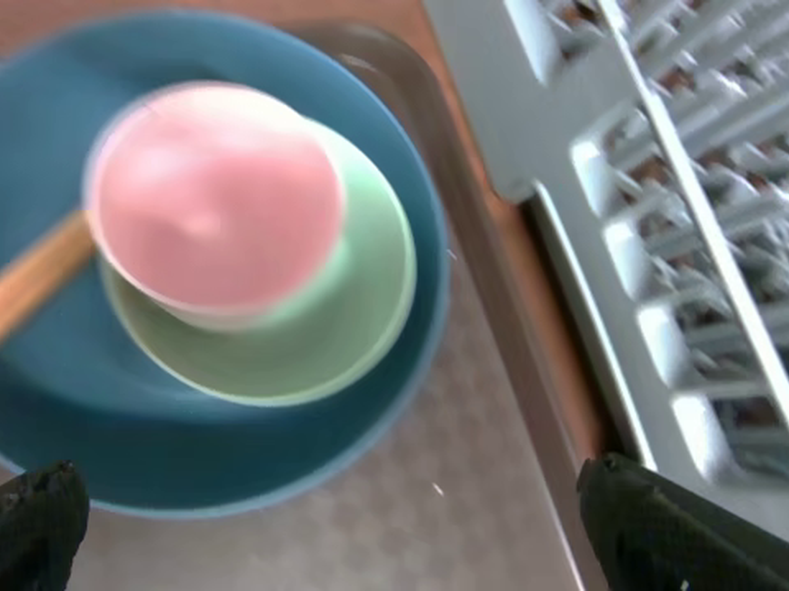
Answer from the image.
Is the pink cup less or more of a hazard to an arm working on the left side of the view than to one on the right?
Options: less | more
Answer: more
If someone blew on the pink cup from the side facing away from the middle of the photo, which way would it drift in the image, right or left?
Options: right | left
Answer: right
